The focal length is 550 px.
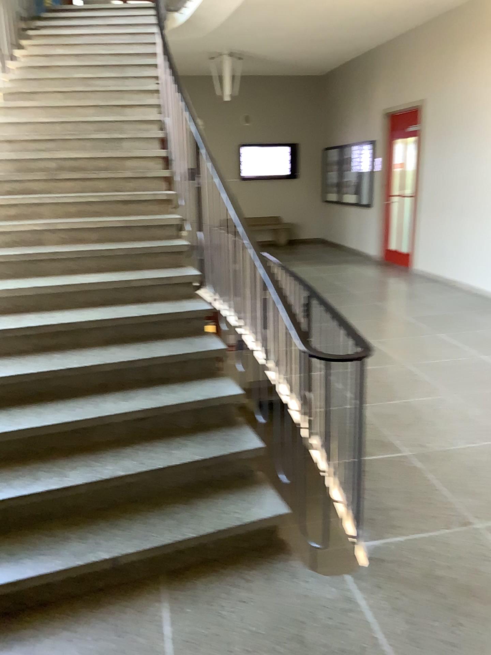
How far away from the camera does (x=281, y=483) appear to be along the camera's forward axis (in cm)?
250

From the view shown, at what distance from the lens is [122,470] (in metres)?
2.39

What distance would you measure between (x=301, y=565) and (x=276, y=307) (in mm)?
1082

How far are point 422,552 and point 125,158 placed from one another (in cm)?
359

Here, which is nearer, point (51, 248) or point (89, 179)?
point (51, 248)

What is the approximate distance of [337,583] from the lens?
211 centimetres

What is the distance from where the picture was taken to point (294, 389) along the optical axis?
2.26 m

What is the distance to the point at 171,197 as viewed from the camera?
13.2 feet

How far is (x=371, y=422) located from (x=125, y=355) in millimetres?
1560

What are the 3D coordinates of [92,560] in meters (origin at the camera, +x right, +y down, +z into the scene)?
(-0.58, 0.91, 2.08)

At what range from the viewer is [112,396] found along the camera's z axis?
281cm

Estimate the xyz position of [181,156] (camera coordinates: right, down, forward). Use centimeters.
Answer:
(-44, -116, 386)

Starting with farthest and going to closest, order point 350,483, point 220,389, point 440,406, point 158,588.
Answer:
1. point 440,406
2. point 220,389
3. point 350,483
4. point 158,588

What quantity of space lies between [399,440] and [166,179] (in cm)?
255

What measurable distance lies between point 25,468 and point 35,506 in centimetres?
22

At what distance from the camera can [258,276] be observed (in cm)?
258

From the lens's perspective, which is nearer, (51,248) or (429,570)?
(429,570)

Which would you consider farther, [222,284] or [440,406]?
[440,406]

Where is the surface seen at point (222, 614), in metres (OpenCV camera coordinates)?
(-0.08, 1.07, 1.99)

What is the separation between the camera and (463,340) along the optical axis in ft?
16.1

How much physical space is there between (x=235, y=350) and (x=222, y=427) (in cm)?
50

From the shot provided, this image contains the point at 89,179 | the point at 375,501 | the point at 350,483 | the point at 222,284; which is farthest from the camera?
the point at 89,179

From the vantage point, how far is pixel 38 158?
454cm
